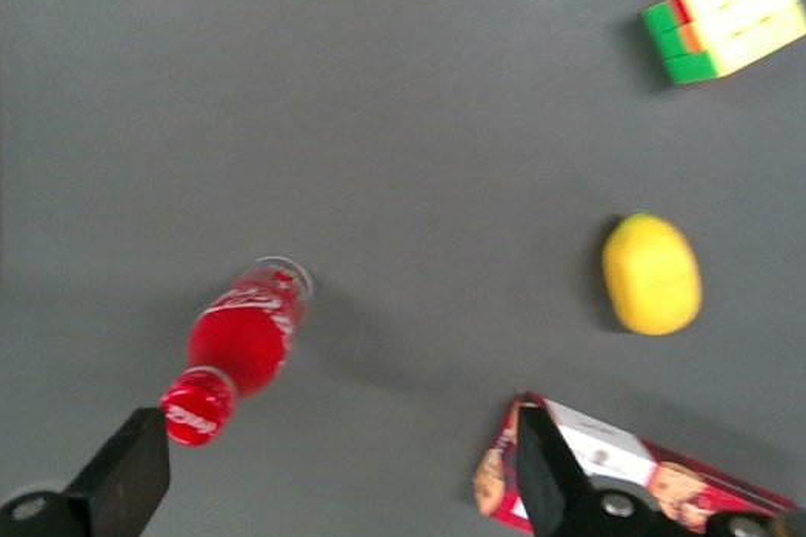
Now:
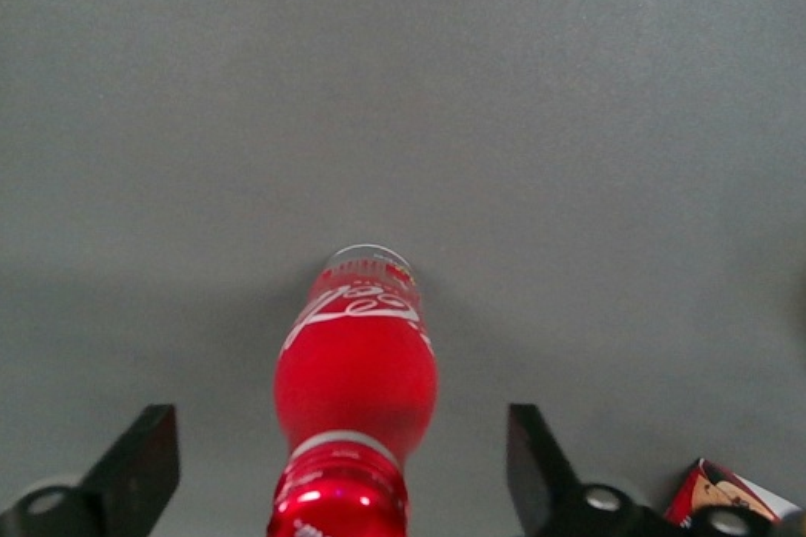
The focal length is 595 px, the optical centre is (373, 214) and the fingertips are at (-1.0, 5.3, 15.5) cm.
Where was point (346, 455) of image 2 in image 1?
[202, 378]
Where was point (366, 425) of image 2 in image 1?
[222, 365]
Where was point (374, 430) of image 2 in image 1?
[226, 367]
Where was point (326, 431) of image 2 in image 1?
[198, 366]
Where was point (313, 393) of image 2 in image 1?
[197, 349]
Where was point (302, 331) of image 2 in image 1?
[202, 316]
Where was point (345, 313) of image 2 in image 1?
[224, 306]
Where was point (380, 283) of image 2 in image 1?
[260, 286]
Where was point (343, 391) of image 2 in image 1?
[212, 348]
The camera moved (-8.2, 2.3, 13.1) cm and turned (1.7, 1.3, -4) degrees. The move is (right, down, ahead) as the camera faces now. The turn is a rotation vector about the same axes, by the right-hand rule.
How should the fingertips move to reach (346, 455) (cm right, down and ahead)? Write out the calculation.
Match in image 1: (202, 378)
Lens distortion: small
Corrected for the turn = (202, 378) rotated by (-1.7, -1.3, 4) degrees = (174, 385)
Shift in x = 174 - 346 = -172 px
Pixels from centre = 174 - 373 = -199 px
Depth = (focal length * move right - pixels from centre * move ahead) / shift = (595 * (-8.2) - (-199) * 13.1) / (-172) = (-4879 - (-2606.9)) / (-172) = -2272.1 / (-172) = 13.2 cm
Right of the camera = (x - centre x) * depth / focal length = (346 - 373) * 13.2 / 595 = -0.6 cm
Down from the camera = (y - centre y) * depth / focal length = (455 - 214) * 13.2 / 595 = 5.3 cm
Offset = (right, down, depth) - fingertips = (-0.6, 5.3, 13.2) - (-1.0, 5.3, 15.5) = (0.4, 0.0, -2.3) cm
Would the fingertips close on that exact spot? yes
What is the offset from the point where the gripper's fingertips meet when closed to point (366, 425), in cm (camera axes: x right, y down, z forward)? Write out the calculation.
Match in image 1: (222, 365)
Lens distortion: small
Corrected for the turn = (222, 365) rotated by (-1.7, -1.3, 4) degrees = (195, 373)
Shift in x = 195 - 366 = -171 px
Pixels from centre = 195 - 373 = -178 px
Depth = (focal length * move right - pixels from centre * move ahead) / shift = (595 * (-8.2) - (-178) * 13.1) / (-171) = (-4879 - (-2331.8)) / (-171) = -2547.2 / (-171) = 14.9 cm
Right of the camera = (x - centre x) * depth / focal length = (366 - 373) * 14.9 / 595 = -0.2 cm
Down from the camera = (y - centre y) * depth / focal length = (425 - 214) * 14.9 / 595 = 5.3 cm
Offset = (right, down, depth) - fingertips = (-0.2, 5.3, 14.9) - (-1.0, 5.3, 15.5) = (0.8, 0.0, -0.6) cm
Would the fingertips close on that exact spot? yes
